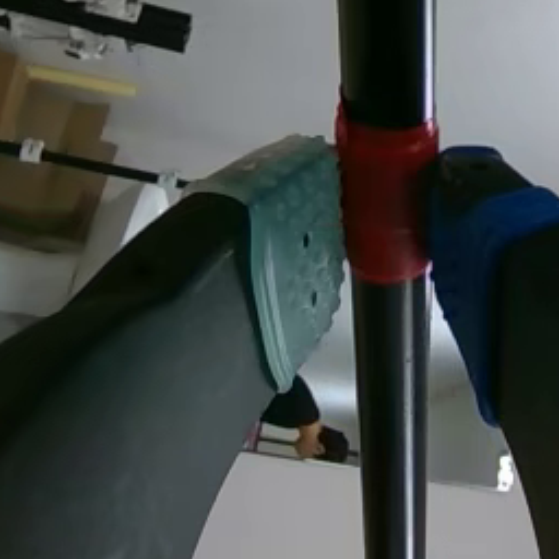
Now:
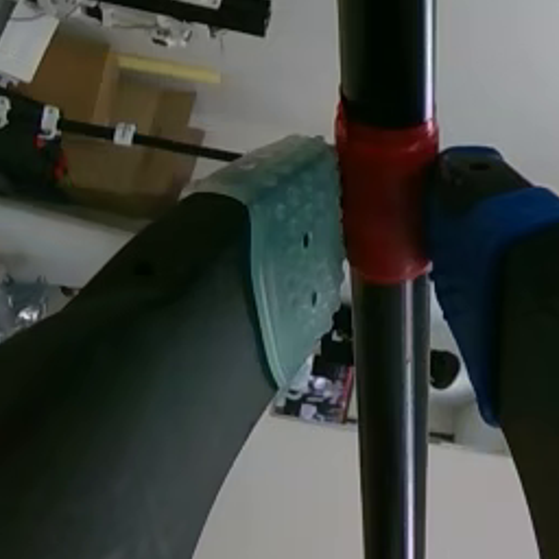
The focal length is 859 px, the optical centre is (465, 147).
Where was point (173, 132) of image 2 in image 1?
[83, 148]
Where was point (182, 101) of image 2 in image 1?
[94, 116]
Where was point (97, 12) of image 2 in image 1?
[5, 21]
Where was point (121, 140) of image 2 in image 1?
[27, 157]
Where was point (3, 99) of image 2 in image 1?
out of view
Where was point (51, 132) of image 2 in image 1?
out of view
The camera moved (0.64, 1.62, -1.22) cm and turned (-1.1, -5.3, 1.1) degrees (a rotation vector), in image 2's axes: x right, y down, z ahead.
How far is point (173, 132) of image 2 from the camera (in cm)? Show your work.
Same point in image 1: (83, 148)
Lens distortion: small
With the camera's turn undone = (83, 148) rotated by (1.1, 5.3, -1.1) degrees = (175, 138)
Shift in y = 138 - 132 = 6 px, too small to triangulate
Depth ~ 248.6 cm
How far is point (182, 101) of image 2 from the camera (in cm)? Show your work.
Same point in image 1: (94, 116)
Lens distortion: small
With the camera's turn undone = (94, 116) rotated by (1.1, 5.3, -1.1) degrees = (184, 107)
Shift in y = 107 - 101 = 6 px, too small to triangulate
Depth ~ 252.3 cm
